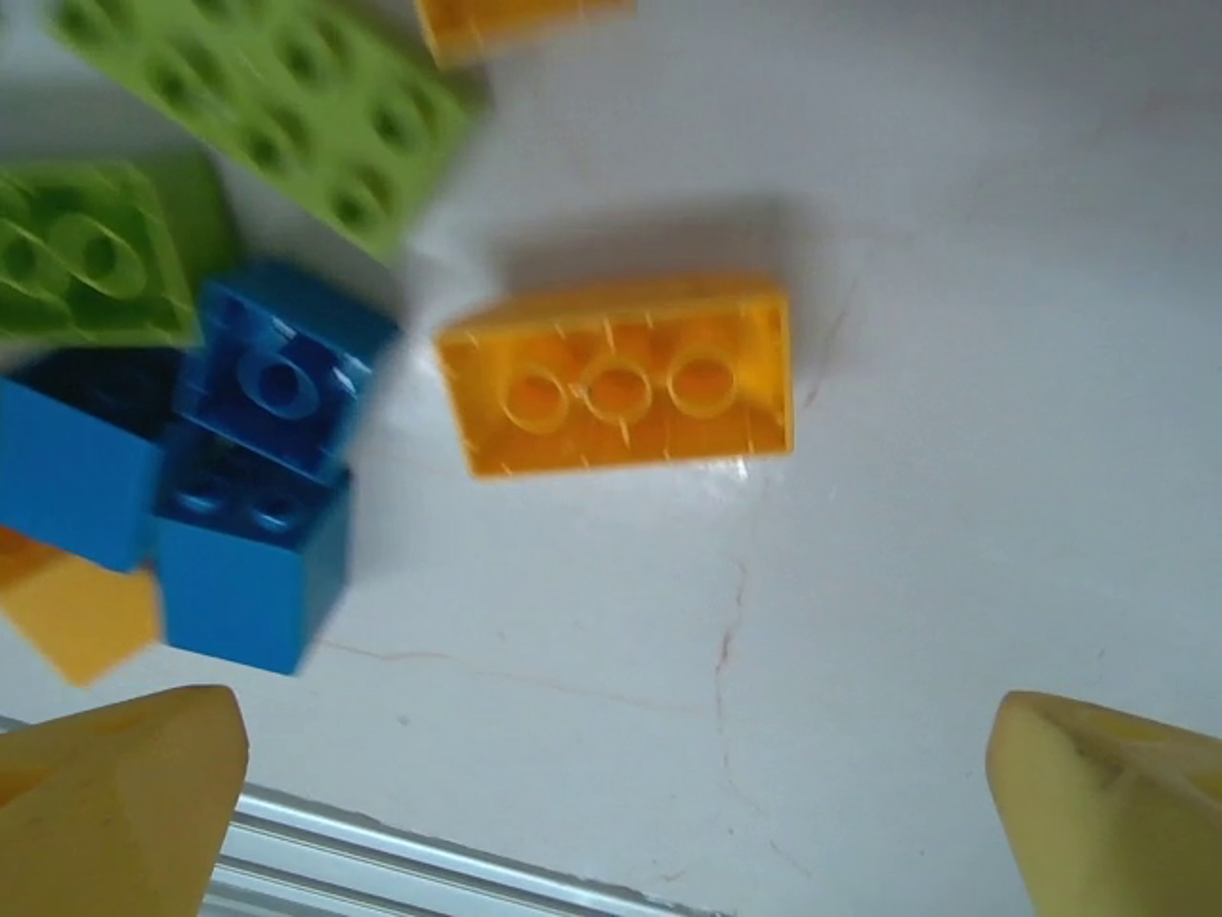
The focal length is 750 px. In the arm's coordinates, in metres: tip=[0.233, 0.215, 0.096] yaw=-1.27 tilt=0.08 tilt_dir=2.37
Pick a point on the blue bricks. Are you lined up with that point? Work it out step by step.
Blue bricks: pixel (258, 411)
Spot straight below the gripper: (639, 482)
Gap right in the image ≈ -0.078 m
Gap up in the image ≈ 0.009 m
Image right, in the arm's axes = (cos(yaw), sin(yaw)) = (cos(-1.27), sin(-1.27)) = (0.296, -0.955)
Image up, in the arm's axes = (-sin(yaw), cos(yaw)) = (0.955, 0.296)
Move = gap right · image right + gap up · image up = -0.078 · (0.296, -0.955) + 0.009 · (0.955, 0.296) = (-0.014, 0.077) m
Target = tip + move = (0.233, 0.215) + (-0.014, 0.077) = (0.219, 0.292) m
Length of the move = √((-0.014)² + 0.077²) = 0.078 m
Lined up (within 0.02 m)? 0.078 ≥ 0.02, so no
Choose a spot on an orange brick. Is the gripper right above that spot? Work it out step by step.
Orange brick: pixel (613, 392)
Spot straight below the gripper: (639, 482)
Gap right in the image ≈ -0.005 m
Gap up in the image ≈ 0.016 m
Image right, in the arm's axes = (cos(yaw), sin(yaw)) = (cos(-1.27), sin(-1.27)) = (0.296, -0.955)
Image up, in the arm's axes = (-sin(yaw), cos(yaw)) = (0.955, 0.296)
Move = gap right · image right + gap up · image up = -0.005 · (0.296, -0.955) + 0.016 · (0.955, 0.296) = (0.014, 0.010) m
Target = tip + move = (0.233, 0.215) + (0.014, 0.010) = (0.247, 0.225) m
Length of the move = √(0.014² + 0.010²) = 0.017 m
Lined up (within 0.02 m)? 0.017 < 0.02, so yes
